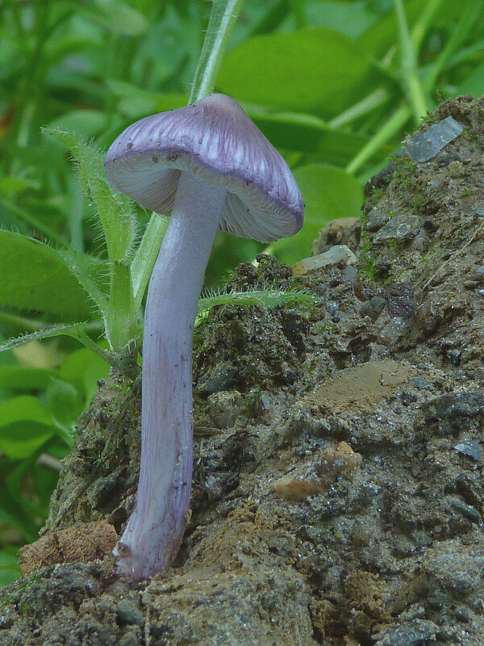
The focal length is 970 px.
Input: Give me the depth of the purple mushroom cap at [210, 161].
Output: 0.088 meters
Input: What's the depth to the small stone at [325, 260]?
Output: 0.120 meters
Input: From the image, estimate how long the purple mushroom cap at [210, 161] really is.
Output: 0.018 meters
